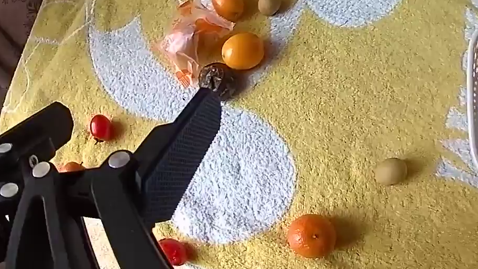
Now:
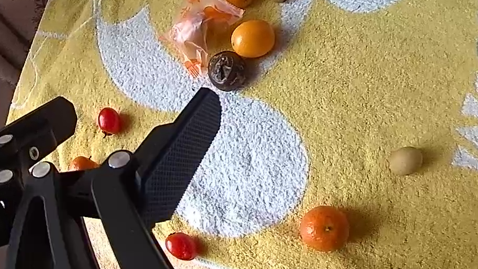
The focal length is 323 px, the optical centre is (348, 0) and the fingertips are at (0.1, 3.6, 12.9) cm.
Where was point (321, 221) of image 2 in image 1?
[308, 228]
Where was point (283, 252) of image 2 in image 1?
[271, 259]
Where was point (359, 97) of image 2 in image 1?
[346, 110]
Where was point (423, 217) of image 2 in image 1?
[408, 226]
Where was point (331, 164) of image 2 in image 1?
[318, 174]
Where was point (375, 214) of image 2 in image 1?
[360, 223]
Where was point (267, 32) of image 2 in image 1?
[257, 45]
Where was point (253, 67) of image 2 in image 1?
[242, 79]
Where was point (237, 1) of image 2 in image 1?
[228, 13]
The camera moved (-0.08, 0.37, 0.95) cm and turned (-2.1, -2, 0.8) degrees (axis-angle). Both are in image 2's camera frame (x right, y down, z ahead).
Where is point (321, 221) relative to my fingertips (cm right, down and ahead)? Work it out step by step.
In image 1: (308, 228)
Lens distortion: too large to triangulate
Depth by eye ≈ 20.7 cm
Right of the camera ≈ -2.1 cm
Down from the camera ≈ 17.1 cm
From the fingertips = (right, down, depth) - fingertips = (-2.1, 17.1, 20.7) - (0.1, 3.6, 12.9) = (-2.2, 13.5, 7.8) cm
Between the fingers? no
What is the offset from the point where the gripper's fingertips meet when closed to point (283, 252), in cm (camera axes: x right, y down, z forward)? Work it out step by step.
In image 1: (271, 259)
Lens distortion: too large to triangulate
Depth by eye ≈ 20.8 cm
Right of the camera ≈ -5.5 cm
Down from the camera ≈ 21.4 cm
From the fingertips = (right, down, depth) - fingertips = (-5.5, 21.4, 20.8) - (0.1, 3.6, 12.9) = (-5.6, 17.8, 7.9) cm
Between the fingers? no
